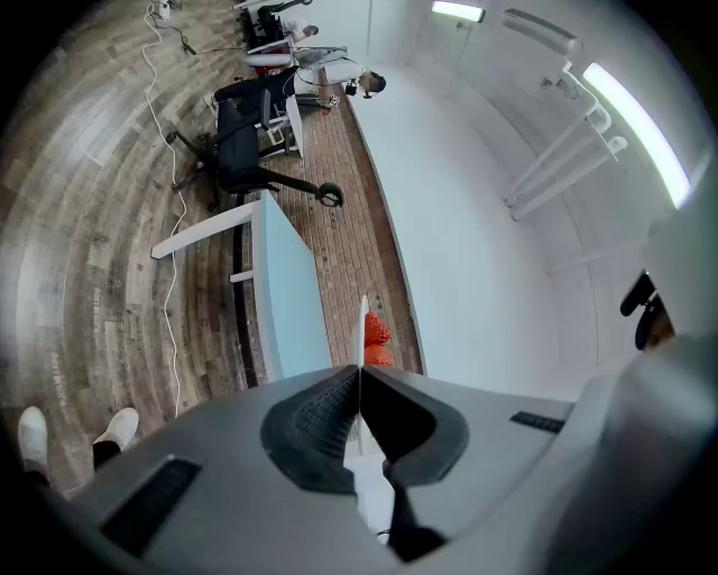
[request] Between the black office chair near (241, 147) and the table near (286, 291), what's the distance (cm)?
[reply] ~96.0 centimeters
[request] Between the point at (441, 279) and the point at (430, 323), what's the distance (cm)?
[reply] ~33.4 centimeters
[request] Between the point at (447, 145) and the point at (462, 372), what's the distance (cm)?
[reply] ~219.9 centimeters
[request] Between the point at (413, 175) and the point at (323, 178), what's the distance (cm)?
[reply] ~82.1 centimeters
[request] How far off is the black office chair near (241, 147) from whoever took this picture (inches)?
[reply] ~28.6 inches
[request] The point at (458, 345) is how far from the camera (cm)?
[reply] ~108.1 centimeters
